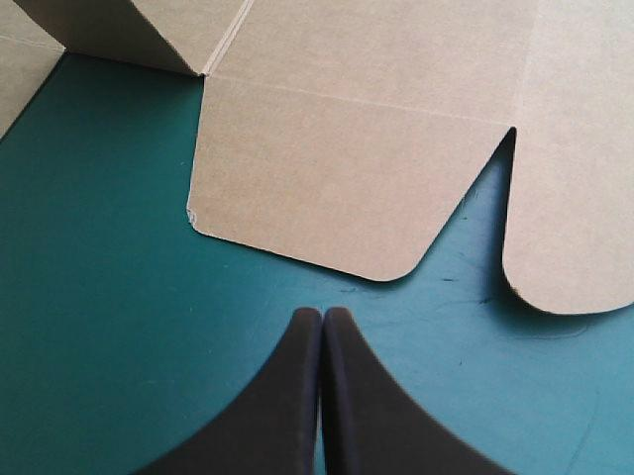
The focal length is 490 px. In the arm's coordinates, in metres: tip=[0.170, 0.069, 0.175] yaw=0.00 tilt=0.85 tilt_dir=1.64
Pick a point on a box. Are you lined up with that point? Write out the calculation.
Box: at (337, 168)
Going straight down, the gripper lands at: (333, 397)
Offset right in the image ≈ 0.001 m
Offset up in the image ≈ 0.116 m
Image right, in the arm's axes = (cos(yaw), sin(yaw)) = (cos(0.00), sin(0.00)) = (1.000, 0.000)
Image up, in the arm's axes = (-sin(yaw), cos(yaw)) = (0.000, 1.000)
Move = offset right * image right + offset up * image up = 0.001 * (1.000, 0.000) + 0.116 * (0.000, 1.000) = (0.001, 0.116) m
Goal = tip + move = (0.170, 0.069) + (0.001, 0.116) = (0.171, 0.185) m
Length of the move = sqrt(0.001^2 + 0.116^2) = 0.116 m
Lined up (within 0.02 m)? 0.116 >= 0.02, so no
